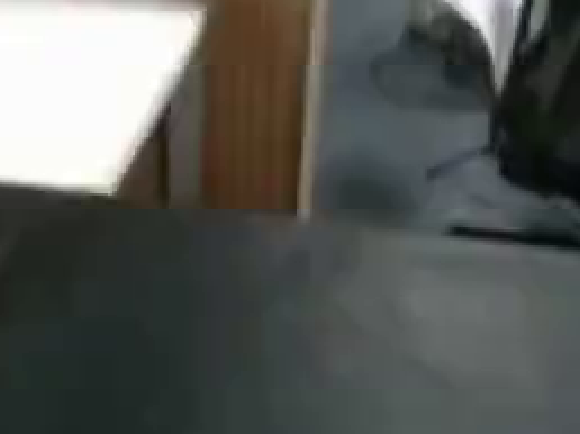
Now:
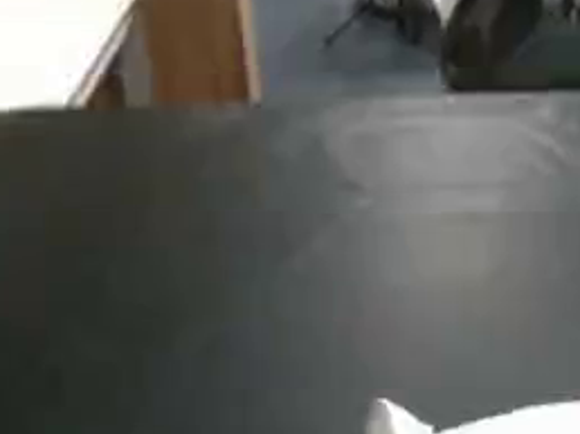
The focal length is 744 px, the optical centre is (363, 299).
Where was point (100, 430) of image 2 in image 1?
out of view
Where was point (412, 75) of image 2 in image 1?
[457, 115]
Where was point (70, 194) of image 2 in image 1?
[112, 331]
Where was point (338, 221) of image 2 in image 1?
[417, 426]
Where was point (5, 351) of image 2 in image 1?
out of view
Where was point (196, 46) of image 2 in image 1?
[253, 89]
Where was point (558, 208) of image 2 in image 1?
out of view
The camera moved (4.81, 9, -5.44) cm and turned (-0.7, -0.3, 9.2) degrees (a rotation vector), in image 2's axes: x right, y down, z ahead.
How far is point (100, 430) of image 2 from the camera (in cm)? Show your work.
In image 1: out of view, so can't triangulate
Depth ≈ 27.0 cm
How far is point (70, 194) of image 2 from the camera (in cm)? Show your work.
In image 1: (112, 331)
Lens distortion: small
Without the rotation = (112, 331) rotated by (0.7, 0.3, -9.2) degrees = (124, 361)
Parallax in y = 361 - 194 = 167 px
Pixels from centre = 361 - 299 = 62 px
Depth = (focal length × move down - pixels from centre × move ahead) / parallax = (744 × 9 - 62 × (-5.44)) / 167 = (6696 - (-337.28)) / 167 = 7033.28 / 167 = 42.1 cm
